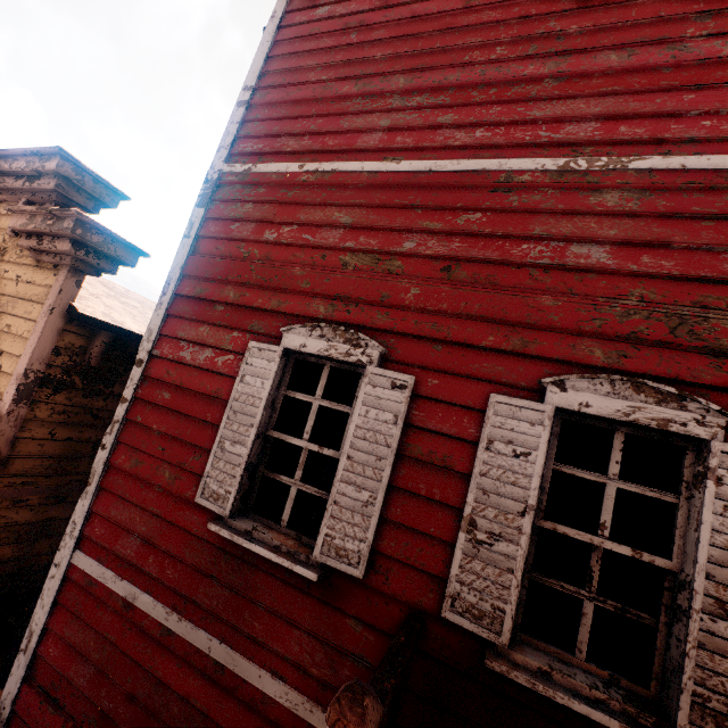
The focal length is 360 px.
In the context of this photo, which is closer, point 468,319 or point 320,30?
point 468,319

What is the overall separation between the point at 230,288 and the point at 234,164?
1.45 metres

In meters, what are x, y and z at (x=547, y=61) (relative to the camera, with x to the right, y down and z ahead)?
(1.47, -2.42, 2.92)

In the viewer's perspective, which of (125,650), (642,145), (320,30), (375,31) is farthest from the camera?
(320,30)

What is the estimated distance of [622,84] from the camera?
2656mm

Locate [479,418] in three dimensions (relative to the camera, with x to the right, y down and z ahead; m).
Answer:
(0.77, 0.36, 2.41)

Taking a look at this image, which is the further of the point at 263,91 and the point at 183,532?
the point at 263,91

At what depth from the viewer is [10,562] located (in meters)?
4.21

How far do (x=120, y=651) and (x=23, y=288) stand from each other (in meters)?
4.17

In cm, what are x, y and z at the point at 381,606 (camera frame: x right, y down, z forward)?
(11, 155, 232)

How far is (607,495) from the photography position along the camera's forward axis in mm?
2096

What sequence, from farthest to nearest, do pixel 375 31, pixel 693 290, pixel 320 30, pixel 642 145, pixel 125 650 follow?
pixel 320 30 > pixel 375 31 > pixel 125 650 > pixel 642 145 > pixel 693 290

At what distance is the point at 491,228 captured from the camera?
271cm

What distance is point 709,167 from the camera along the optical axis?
2.31 meters

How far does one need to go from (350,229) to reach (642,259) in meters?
2.12

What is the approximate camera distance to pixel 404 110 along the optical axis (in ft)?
10.8

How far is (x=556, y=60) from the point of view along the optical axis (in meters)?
2.90

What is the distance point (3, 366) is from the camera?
4.12 meters

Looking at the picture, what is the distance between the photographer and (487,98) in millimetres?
3012

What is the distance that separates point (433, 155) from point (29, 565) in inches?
251

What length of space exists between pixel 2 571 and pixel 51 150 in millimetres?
4883

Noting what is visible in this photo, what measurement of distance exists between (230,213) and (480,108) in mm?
2485

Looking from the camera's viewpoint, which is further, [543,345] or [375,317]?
[375,317]
